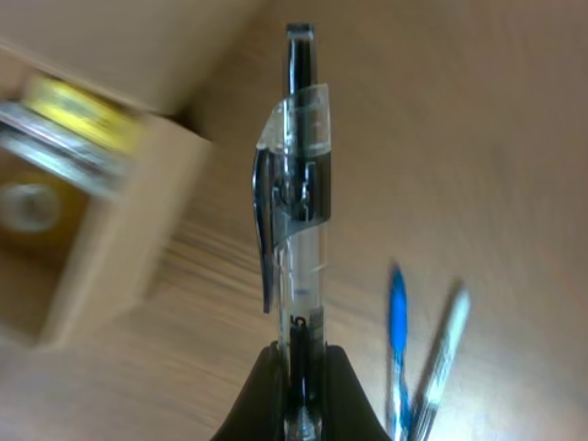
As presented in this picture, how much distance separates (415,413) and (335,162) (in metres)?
0.203

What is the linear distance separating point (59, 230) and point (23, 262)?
3.7cm

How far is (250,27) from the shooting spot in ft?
0.951

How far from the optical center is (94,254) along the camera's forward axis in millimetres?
201

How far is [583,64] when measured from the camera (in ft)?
0.916

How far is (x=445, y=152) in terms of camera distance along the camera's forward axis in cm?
28.9

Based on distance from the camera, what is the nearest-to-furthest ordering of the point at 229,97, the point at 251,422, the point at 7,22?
the point at 251,422
the point at 7,22
the point at 229,97

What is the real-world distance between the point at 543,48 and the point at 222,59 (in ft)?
0.767

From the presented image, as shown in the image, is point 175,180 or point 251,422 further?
point 175,180

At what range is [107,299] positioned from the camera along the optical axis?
24.1 cm

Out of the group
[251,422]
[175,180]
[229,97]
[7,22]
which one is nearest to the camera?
[251,422]

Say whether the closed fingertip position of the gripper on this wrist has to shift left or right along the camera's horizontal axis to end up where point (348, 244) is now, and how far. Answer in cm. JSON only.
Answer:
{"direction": "right", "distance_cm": 3.8}

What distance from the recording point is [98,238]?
200mm

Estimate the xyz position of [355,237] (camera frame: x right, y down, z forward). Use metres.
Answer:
(0.046, 0.012, 0.296)

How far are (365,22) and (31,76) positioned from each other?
0.821 ft

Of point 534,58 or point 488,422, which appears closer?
point 534,58

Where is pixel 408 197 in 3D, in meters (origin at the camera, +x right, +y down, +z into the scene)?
(0.085, -0.017, 0.292)

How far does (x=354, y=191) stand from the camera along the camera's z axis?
29.4cm

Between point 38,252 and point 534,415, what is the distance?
1.310 feet

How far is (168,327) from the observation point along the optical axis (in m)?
0.309

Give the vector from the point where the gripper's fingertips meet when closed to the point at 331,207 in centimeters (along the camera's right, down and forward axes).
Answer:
(2.6, -4.4, 20.1)

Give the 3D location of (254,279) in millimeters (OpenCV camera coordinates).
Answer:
(-30, 45, 303)

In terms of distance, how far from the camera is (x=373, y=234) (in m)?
0.296

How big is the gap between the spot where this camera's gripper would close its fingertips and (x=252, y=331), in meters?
0.219

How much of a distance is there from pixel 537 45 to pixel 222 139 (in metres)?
0.239

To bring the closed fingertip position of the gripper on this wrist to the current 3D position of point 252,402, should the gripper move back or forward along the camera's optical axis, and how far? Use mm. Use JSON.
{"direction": "back", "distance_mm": 29}

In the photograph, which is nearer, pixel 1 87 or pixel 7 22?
pixel 7 22
